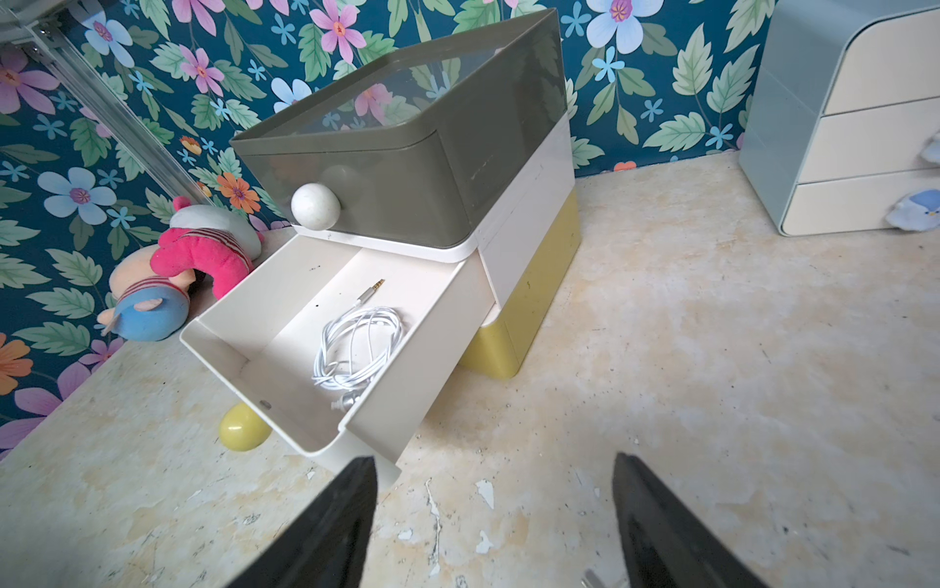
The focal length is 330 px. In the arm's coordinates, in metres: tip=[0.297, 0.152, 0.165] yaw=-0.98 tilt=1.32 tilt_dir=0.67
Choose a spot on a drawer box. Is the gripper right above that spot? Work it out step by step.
Drawer box: pixel (252, 337)
Where the gripper would land: (563, 583)
Offset right in the image ≈ -0.233 m
Offset up in the image ≈ 0.149 m
Image right, in the arm's axes = (cos(yaw), sin(yaw)) = (cos(-0.98), sin(-0.98)) = (0.557, -0.830)
Image up, in the arm's axes = (-sin(yaw), cos(yaw)) = (0.830, 0.557)
Move = offset right × image right + offset up × image up = -0.233 × (0.557, -0.830) + 0.149 × (0.830, 0.557) = (-0.006, 0.276) m
New position = tip + move = (0.297, 0.152) + (-0.006, 0.276) = (0.291, 0.428) m
Distance to move = √((-0.006)² + 0.276²) = 0.276 m
Lined up (within 0.02 m)? 0.276 ≥ 0.02, so no
